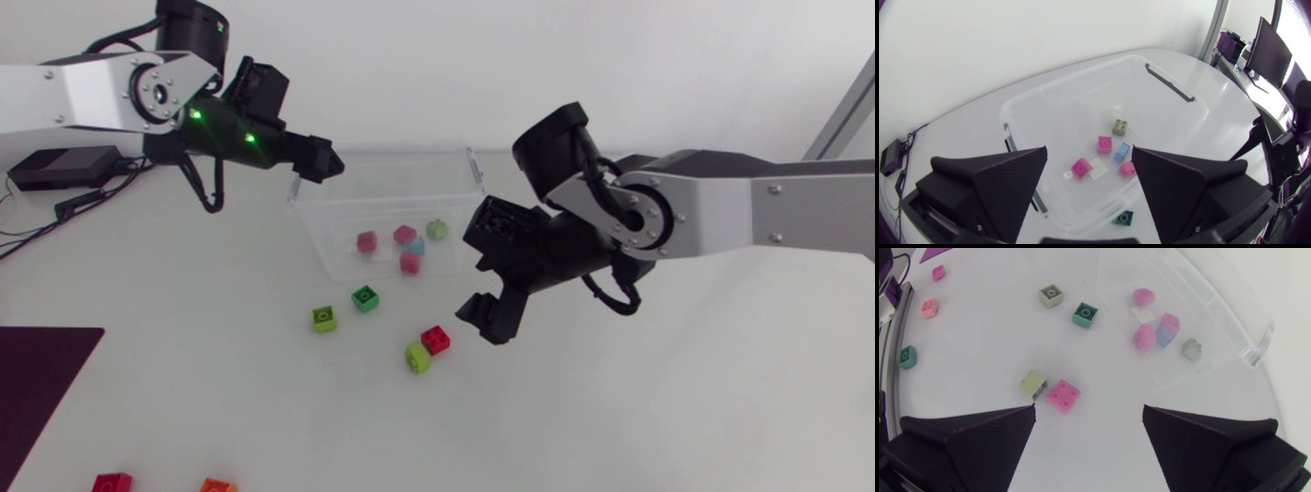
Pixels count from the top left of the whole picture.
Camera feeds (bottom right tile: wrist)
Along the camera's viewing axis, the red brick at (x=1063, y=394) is nine inches out.
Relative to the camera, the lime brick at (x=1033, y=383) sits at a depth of eight inches.
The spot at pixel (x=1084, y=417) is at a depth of nine inches.
